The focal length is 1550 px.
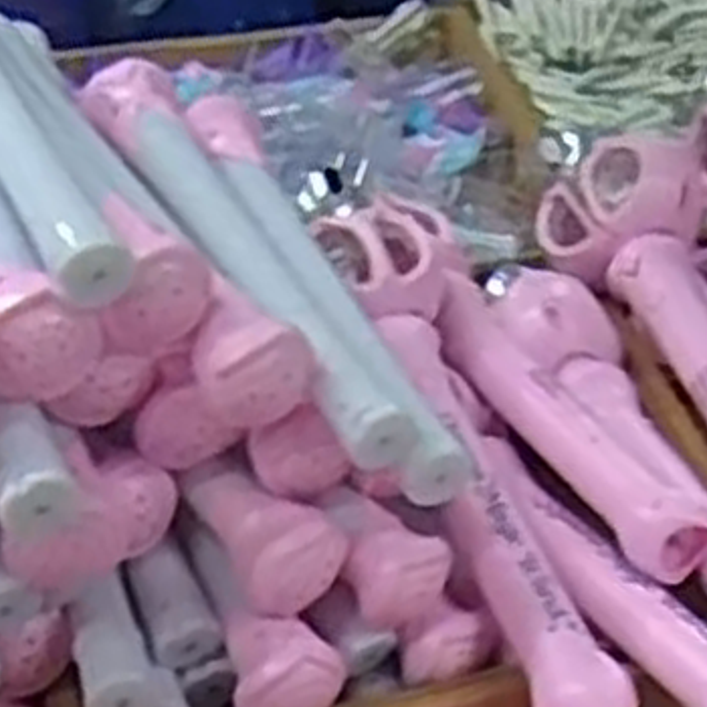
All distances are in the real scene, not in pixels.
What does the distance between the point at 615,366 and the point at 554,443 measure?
83mm

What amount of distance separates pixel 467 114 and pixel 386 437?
54.9 centimetres

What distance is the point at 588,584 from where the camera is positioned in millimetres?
778

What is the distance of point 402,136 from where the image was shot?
118.1 centimetres

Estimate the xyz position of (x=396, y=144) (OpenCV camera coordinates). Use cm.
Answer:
(3.3, -15.4, 116.6)

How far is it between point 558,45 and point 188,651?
680 mm

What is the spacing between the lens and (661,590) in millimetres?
764

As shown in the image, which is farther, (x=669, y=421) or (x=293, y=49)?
(x=293, y=49)

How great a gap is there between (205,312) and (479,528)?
180mm

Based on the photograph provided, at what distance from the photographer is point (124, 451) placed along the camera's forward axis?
29.39 inches

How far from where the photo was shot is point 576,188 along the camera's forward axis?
0.96 metres

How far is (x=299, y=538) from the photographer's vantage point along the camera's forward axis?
720 millimetres

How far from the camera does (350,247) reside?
85.0 cm

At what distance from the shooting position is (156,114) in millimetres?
847

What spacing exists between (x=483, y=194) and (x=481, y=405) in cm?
25.0

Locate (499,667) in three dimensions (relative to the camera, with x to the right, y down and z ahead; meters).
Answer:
(0.073, 0.157, 0.763)

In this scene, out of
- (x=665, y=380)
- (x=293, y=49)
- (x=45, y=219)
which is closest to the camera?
(x=45, y=219)

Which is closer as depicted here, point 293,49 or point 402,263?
point 402,263

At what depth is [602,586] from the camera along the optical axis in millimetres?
776

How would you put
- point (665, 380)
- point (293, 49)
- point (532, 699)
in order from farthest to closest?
point (293, 49) → point (665, 380) → point (532, 699)

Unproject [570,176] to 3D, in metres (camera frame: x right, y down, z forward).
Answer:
(0.136, -0.110, 0.971)

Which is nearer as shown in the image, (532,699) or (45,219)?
(45,219)

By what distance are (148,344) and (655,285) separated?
35.0cm
